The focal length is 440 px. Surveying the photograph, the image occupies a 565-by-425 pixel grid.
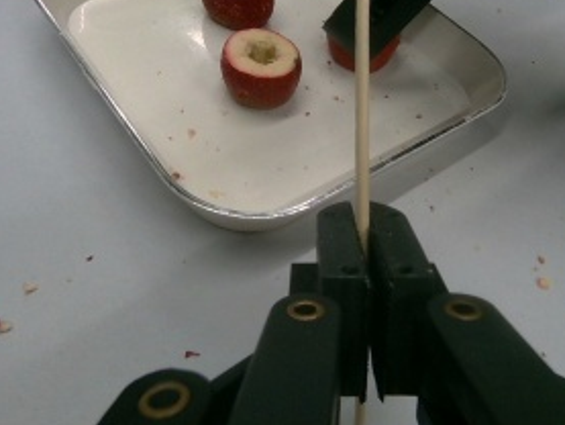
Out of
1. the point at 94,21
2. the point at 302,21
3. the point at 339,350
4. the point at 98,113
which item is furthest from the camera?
the point at 302,21

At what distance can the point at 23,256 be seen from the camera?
126 mm

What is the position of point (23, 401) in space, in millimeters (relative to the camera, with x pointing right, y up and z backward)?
(-60, -44, -105)

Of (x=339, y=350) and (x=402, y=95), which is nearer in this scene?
(x=339, y=350)

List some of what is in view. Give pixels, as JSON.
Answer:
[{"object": "skewer", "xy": [364, 92]}]

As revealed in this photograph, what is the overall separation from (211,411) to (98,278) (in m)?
0.080

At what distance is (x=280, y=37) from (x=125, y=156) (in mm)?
70

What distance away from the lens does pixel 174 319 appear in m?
0.121

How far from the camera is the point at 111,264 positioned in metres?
0.128

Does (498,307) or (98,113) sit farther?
(98,113)

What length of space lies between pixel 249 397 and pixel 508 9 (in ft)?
0.917

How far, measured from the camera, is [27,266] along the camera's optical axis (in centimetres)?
12.4

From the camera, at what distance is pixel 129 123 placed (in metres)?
0.133

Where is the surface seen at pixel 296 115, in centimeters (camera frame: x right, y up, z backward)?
(0.6, 3.7, -16.8)

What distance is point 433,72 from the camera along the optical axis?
0.198m

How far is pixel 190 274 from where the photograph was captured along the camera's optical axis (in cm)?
12.9

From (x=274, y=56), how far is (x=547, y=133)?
12.6 cm

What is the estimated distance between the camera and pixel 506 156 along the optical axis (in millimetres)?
177
